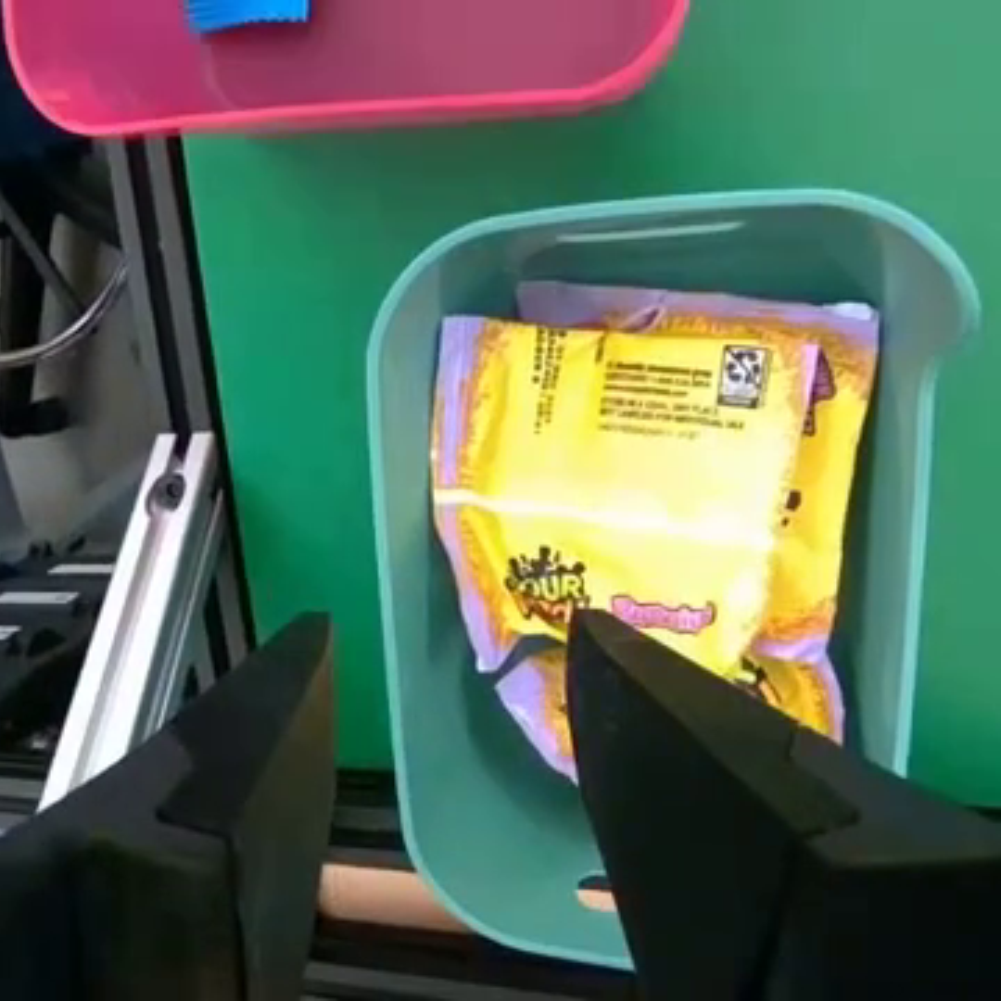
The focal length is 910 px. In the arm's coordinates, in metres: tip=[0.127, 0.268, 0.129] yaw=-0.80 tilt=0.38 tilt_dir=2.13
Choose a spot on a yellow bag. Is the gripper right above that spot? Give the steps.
Yellow bag: at (657, 529)
Where the gripper would land: (581, 471)
Gap right in the image ≈ 0.017 m
Gap up in the image ≈ -0.011 m
Image right, in the arm's axes = (cos(yaw), sin(yaw)) = (cos(-0.80), sin(-0.80)) = (0.697, -0.717)
Image up, in the arm's axes = (-sin(yaw), cos(yaw)) = (0.717, 0.697)
Move = gap right × image right + gap up × image up = 0.017 × (0.697, -0.717) + (-0.011) × (0.717, 0.697) = (0.004, -0.020) m
Goal = tip + move = (0.127, 0.268) + (0.004, -0.020) = (0.131, 0.248) m
Length of the move = √(0.004² + (-0.020)²) = 0.02040 m
Lined up (within 0.02 m)? 0.02040 ≥ 0.02, so no
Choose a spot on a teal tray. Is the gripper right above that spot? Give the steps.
Teal tray: at (907, 560)
Where the gripper would land: (581, 471)
Gap right in the image ≈ 0.062 m
Gap up in the image ≈ -0.010 m
Image right, in the arm's axes = (cos(yaw), sin(yaw)) = (cos(-0.80), sin(-0.80)) = (0.697, -0.717)
Image up, in the arm's axes = (-sin(yaw), cos(yaw)) = (0.717, 0.697)
Move = gap right × image right + gap up × image up = 0.062 × (0.697, -0.717) + (-0.010) × (0.717, 0.697) = (0.036, -0.051) m
Goal = tip + move = (0.127, 0.268) + (0.036, -0.051) = (0.163, 0.217) m
Length of the move = √(0.036² + (-0.051)²) = 0.062 m
Lined up (within 0.02 m)? 0.062 ≥ 0.02, so no
